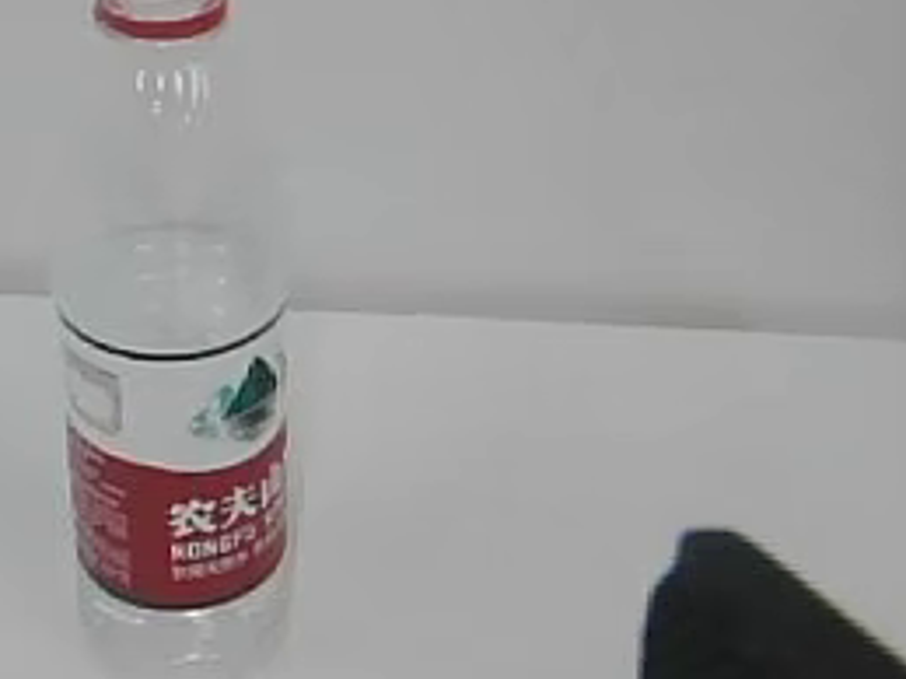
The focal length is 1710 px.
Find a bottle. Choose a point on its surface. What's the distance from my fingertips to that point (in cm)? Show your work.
Where the fingertips would meet: pixel (184, 596), depth ≈ 12.1 cm
Bottle: pixel (173, 264), depth ≈ 42.5 cm
Forward = object depth - fingertip depth = 42.5 - 12.1 = 30.4 cm
Right of the fingertips ≈ -0.6 cm
Down from the fingertips ≈ -1.9 cm
Total distance = sqrt(forward^2 + right^2 + down^2) = sqrt(30.4^2 + (-0.6)^2 + (-1.9)^2) = 30.5 cm
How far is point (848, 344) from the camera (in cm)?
63.9
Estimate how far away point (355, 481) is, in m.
0.578
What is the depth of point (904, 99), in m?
0.598
